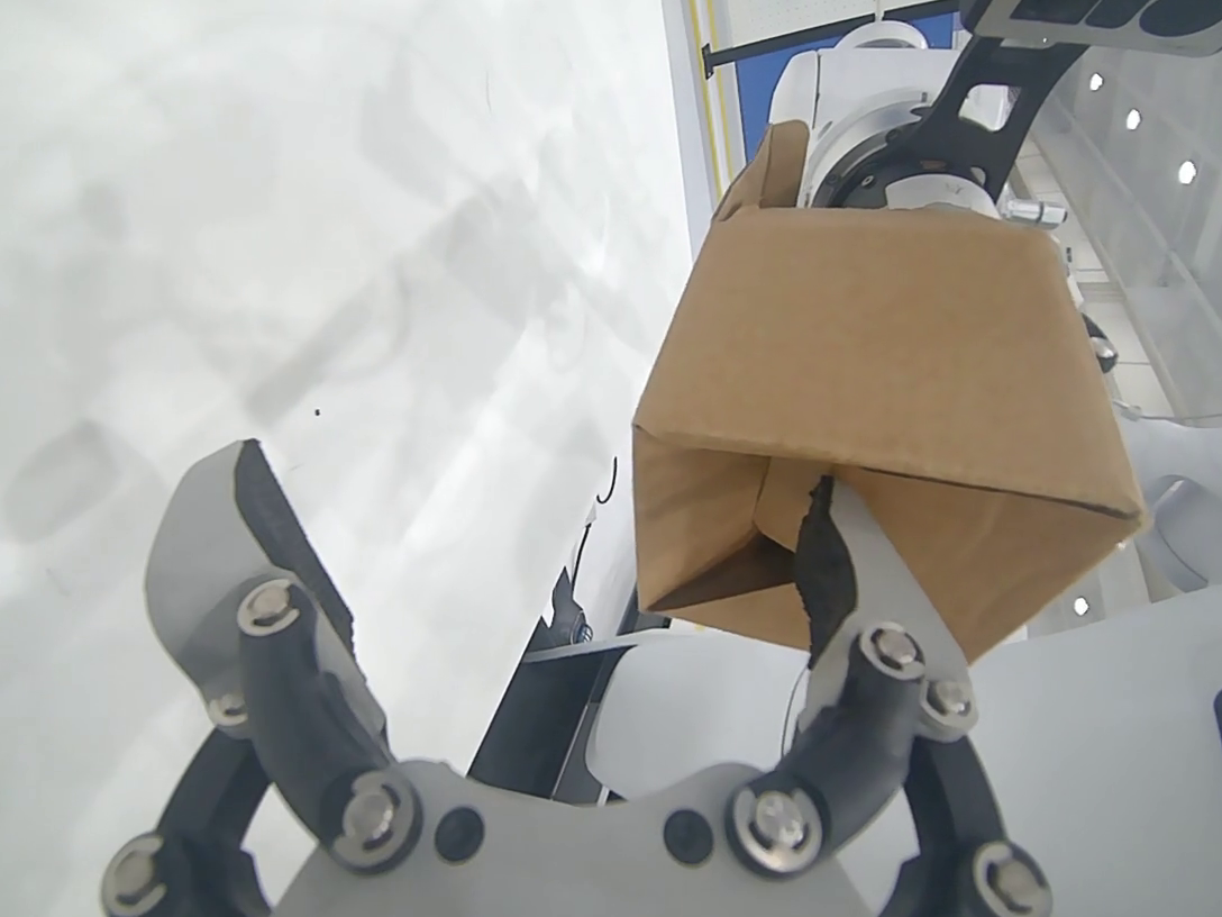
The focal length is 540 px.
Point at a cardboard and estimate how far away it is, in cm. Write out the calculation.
Pixel: (918, 359)
Opposite edges: (665, 342), (1134, 532)
Size in the image = √((1134 - 665)² + (532 - 342)²) = 506 px
Real size ≈ 8.4 cm
Distance from the camera = focal length · real size / size in the image = 540 · 8.4 / 506 = 9.0 cm
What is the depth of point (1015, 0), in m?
0.114
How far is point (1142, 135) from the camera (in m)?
4.290
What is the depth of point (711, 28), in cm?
255.5
